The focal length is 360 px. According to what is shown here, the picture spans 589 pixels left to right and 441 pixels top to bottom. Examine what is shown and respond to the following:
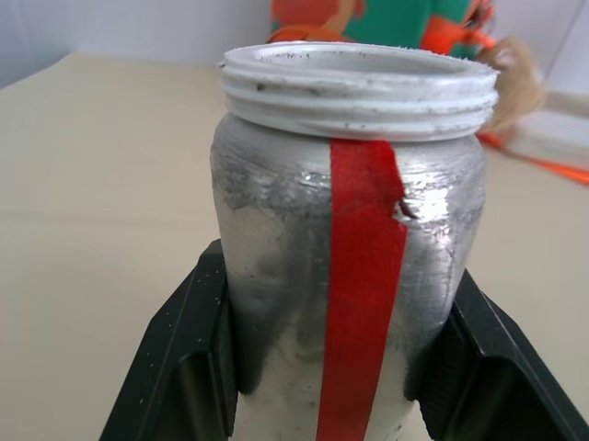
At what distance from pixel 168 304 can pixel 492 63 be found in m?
0.368

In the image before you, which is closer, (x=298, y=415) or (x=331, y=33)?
(x=298, y=415)

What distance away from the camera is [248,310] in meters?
0.063

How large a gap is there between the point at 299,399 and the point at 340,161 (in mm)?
44

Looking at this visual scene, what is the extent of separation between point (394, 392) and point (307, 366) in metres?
0.019

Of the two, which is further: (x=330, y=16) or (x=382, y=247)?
(x=330, y=16)

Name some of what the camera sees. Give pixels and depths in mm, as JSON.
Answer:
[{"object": "jar", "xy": [355, 277], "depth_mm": 55}]

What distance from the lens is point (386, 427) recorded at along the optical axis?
7.2 centimetres

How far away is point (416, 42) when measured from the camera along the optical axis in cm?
36.0

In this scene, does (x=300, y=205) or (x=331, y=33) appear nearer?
(x=300, y=205)

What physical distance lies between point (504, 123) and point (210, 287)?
0.376m

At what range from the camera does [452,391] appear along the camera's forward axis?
2.41 inches

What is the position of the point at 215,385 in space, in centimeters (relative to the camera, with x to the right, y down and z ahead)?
(-1.3, 2.7, 6.0)

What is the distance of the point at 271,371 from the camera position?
0.215 ft

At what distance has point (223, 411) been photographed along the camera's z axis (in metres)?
0.064

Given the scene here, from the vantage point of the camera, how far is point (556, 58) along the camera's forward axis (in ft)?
2.016

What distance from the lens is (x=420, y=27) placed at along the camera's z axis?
354 mm

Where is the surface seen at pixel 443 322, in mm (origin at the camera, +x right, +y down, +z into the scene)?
(26, 18, 63)
